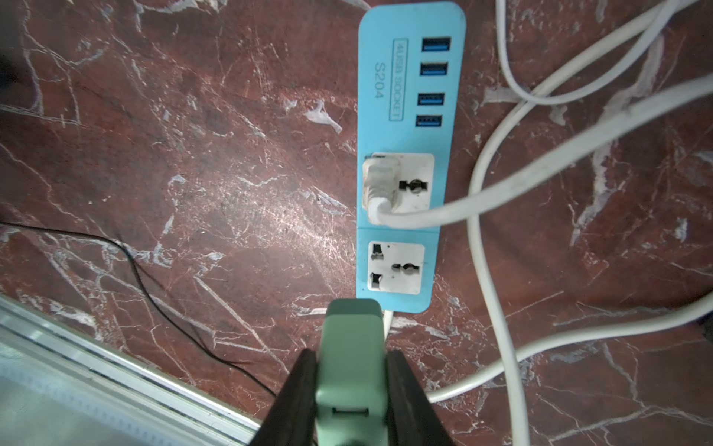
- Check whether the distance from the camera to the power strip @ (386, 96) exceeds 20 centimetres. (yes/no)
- no
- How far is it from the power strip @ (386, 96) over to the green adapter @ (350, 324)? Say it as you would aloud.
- ten centimetres
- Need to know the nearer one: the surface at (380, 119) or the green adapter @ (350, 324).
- the green adapter @ (350, 324)
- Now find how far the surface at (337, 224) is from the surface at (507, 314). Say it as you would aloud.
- fifteen centimetres
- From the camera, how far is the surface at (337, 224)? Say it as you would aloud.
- nineteen centimetres
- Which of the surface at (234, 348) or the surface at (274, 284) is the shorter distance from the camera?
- the surface at (274, 284)
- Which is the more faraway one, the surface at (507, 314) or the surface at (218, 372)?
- the surface at (218, 372)
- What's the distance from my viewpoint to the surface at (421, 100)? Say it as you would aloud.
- thirteen centimetres
